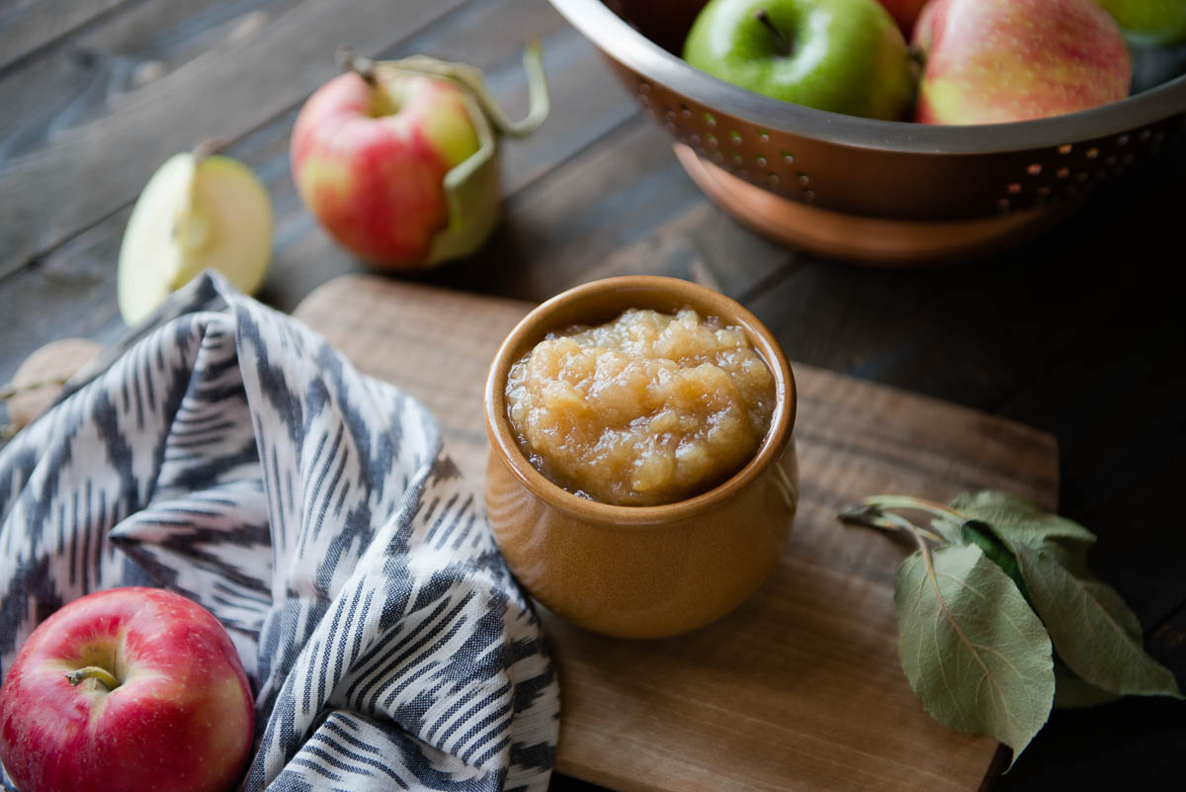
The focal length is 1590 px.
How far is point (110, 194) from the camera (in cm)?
67.0
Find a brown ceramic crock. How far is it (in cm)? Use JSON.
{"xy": [641, 538], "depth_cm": 45.7}
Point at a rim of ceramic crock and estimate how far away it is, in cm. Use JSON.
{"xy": [642, 292], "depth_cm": 49.7}
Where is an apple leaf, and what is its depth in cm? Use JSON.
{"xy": [973, 647], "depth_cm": 47.4}
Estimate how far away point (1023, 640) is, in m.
0.47
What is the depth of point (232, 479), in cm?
54.6
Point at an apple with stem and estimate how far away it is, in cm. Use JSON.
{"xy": [405, 155], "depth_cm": 60.1}
